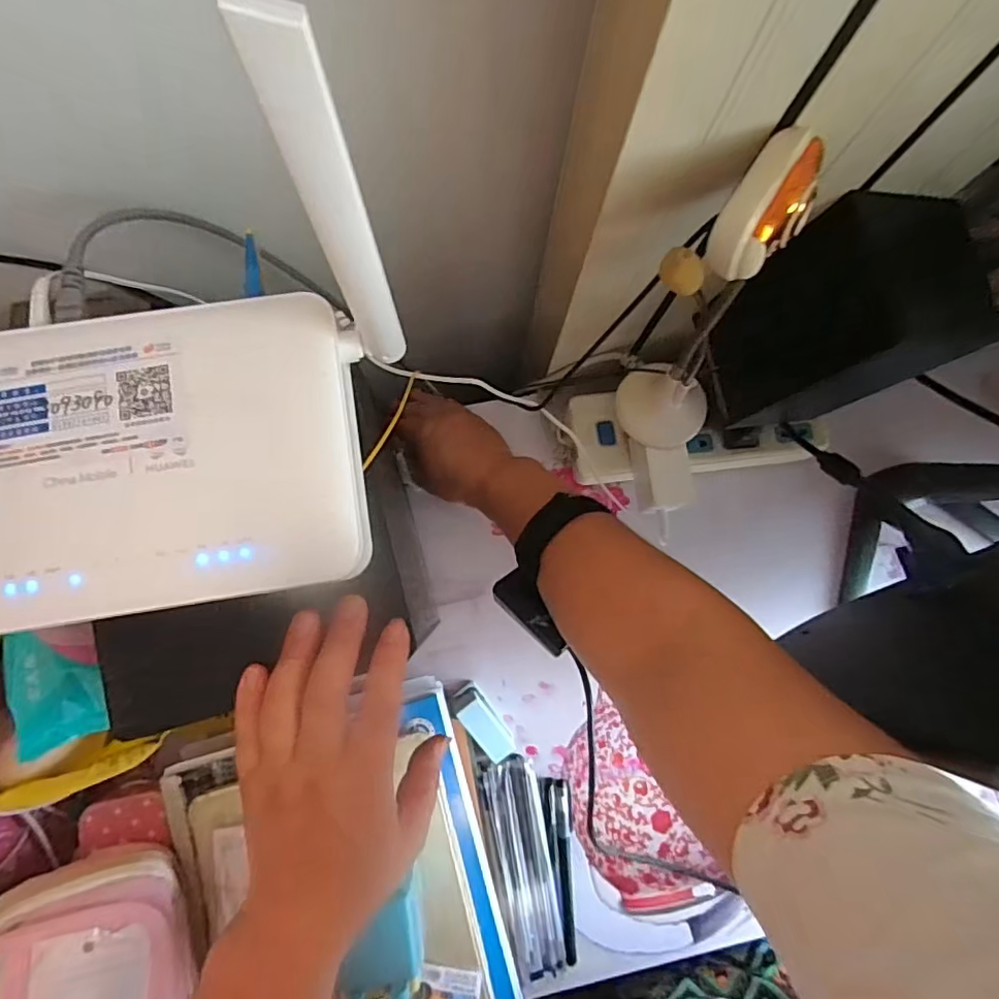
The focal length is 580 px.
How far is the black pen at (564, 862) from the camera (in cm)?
48.6
